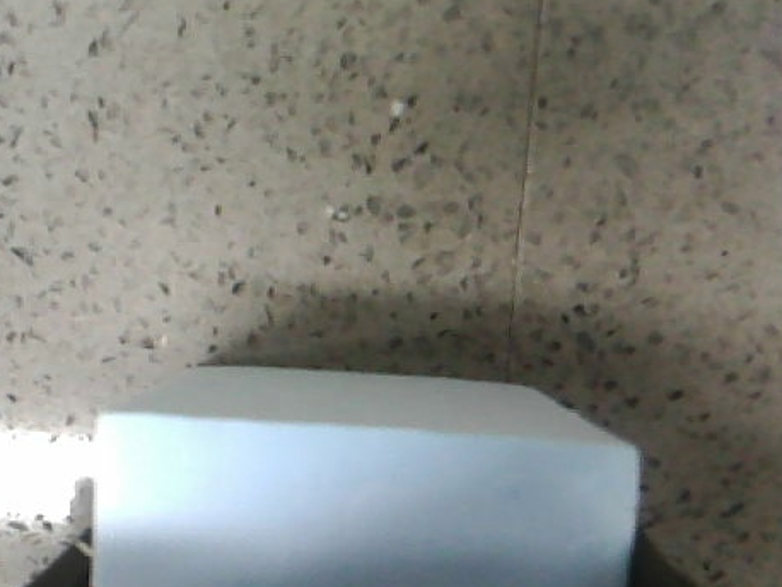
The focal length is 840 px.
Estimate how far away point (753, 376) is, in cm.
15.0
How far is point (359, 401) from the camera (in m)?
0.11
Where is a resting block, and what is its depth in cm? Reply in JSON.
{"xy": [359, 574], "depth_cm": 9.0}
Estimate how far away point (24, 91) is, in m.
0.15
